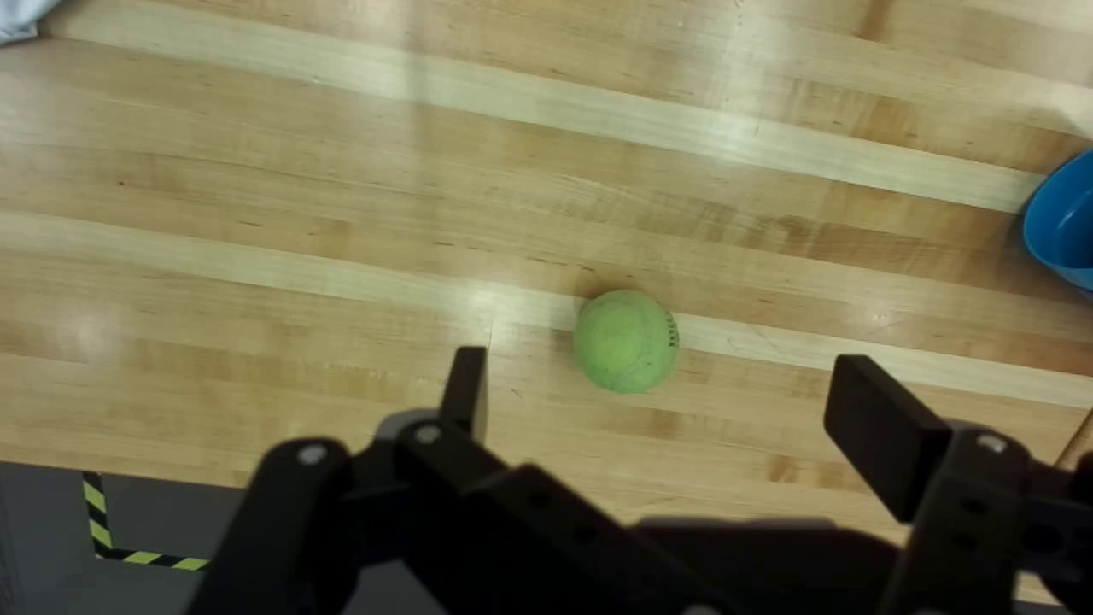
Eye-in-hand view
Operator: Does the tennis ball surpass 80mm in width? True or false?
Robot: False.
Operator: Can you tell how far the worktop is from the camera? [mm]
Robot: 416mm.
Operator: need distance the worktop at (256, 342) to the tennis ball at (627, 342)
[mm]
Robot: 245mm.
